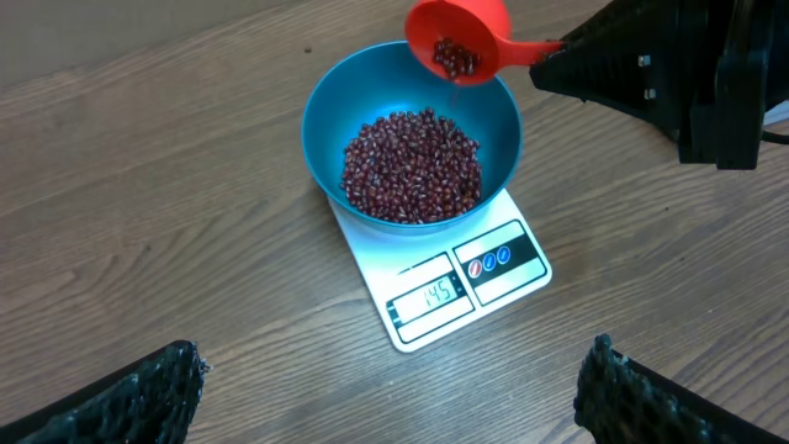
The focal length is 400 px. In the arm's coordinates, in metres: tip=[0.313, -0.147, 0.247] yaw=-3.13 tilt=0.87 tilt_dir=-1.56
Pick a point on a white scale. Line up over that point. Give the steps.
White scale: at (445, 276)
Where the gripper would land: (392, 390)
Error right in the picture ≈ 0.045 m
Error up in the picture ≈ 0.090 m
Picture right, in the arm's axes = (cos(yaw), sin(yaw)) = (cos(-3.13), sin(-3.13)) = (-1.000, -0.012)
Picture up, in the arm's axes = (-sin(yaw), cos(yaw)) = (0.012, -1.000)
Move = error right × picture right + error up × picture up = 0.045 × (-1.000, -0.012) + 0.090 × (0.012, -1.000) = (-0.044, -0.091) m
New position = tip + move = (0.313, -0.147) + (-0.044, -0.091) = (0.269, -0.238) m
Length of the move = √((-0.044)² + (-0.091)²) = 0.101 m
Lined up before moving (within 0.02 m)? 0.101 ≥ 0.02, so no
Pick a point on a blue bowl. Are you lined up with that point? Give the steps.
Blue bowl: at (379, 84)
Where the gripper would land: (392, 390)
Error right in the picture ≈ -0.015 m
Error up in the picture ≈ 0.251 m
Picture right, in the arm's axes = (cos(yaw), sin(yaw)) = (cos(-3.13), sin(-3.13)) = (-1.000, -0.012)
Picture up, in the arm's axes = (-sin(yaw), cos(yaw)) = (0.012, -1.000)
Move = error right × picture right + error up × picture up = -0.015 × (-1.000, -0.012) + 0.251 × (0.012, -1.000) = (0.018, -0.251) m
New position = tip + move = (0.313, -0.147) + (0.018, -0.251) = (0.331, -0.398) m
Length of the move = √(0.018² + (-0.251)²) = 0.252 m
Lined up (within 0.02 m)? 0.252 ≥ 0.02, so no
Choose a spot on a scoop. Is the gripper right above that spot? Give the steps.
Scoop: at (466, 20)
Where the gripper would land: (392, 390)
Error right in the picture ≈ 0.039 m
Error up in the picture ≈ 0.187 m
Picture right, in the arm's axes = (cos(yaw), sin(yaw)) = (cos(-3.13), sin(-3.13)) = (-1.000, -0.012)
Picture up, in the arm's axes = (-sin(yaw), cos(yaw)) = (0.012, -1.000)
Move = error right × picture right + error up × picture up = 0.039 × (-1.000, -0.012) + 0.187 × (0.012, -1.000) = (-0.037, -0.187) m
New position = tip + move = (0.313, -0.147) + (-0.037, -0.187) = (0.276, -0.334) m
Length of the move = √((-0.037)² + (-0.187)²) = 0.191 m
Lined up (within 0.02 m)? 0.191 ≥ 0.02, so no
